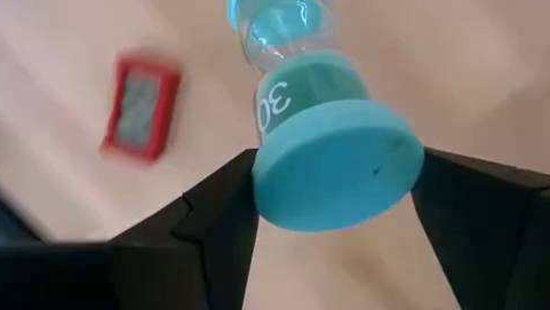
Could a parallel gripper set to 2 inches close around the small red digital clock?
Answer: Yes.
